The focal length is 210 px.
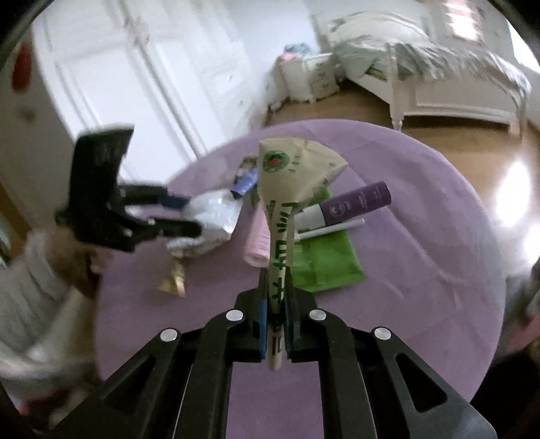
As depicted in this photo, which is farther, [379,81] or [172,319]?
[379,81]

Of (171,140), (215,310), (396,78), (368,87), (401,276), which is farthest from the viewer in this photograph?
(368,87)

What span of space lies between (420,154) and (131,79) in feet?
2.976

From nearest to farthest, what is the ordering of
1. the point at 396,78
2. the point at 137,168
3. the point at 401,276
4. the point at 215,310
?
the point at 401,276
the point at 215,310
the point at 137,168
the point at 396,78

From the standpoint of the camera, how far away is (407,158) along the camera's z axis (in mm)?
243

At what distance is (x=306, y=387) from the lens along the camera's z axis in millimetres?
126

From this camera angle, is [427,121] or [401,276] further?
[427,121]

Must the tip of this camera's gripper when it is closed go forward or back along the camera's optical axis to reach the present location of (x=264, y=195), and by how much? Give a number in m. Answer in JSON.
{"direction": "back", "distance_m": 0.036}

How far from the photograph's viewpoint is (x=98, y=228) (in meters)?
0.156

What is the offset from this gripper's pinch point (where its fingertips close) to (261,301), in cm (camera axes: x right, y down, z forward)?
(-0.6, -0.2, -3.8)

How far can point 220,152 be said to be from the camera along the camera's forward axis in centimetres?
44.3

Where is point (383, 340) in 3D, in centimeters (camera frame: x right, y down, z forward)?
(4.2, 4.3, 6.2)

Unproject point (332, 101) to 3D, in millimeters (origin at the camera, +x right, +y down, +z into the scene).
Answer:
(742, -1533, 2132)

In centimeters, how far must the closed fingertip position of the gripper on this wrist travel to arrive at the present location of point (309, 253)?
8.4

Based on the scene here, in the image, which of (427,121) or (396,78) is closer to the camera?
(396,78)

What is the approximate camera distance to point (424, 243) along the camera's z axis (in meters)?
0.166

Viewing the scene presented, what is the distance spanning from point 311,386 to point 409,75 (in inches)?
65.88

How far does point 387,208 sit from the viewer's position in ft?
0.700

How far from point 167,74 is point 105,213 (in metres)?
0.861

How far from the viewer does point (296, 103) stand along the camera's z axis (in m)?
2.427

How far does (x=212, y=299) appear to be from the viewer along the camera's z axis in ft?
0.695

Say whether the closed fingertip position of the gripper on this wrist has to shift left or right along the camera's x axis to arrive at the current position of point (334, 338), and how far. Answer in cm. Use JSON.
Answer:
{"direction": "right", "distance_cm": 2.2}

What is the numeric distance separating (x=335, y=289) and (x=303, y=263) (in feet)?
0.134

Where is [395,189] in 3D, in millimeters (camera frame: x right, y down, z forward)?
(154, -46, 223)

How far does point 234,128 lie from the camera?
4.380ft

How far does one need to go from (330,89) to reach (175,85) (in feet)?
7.608

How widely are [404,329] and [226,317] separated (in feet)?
0.464
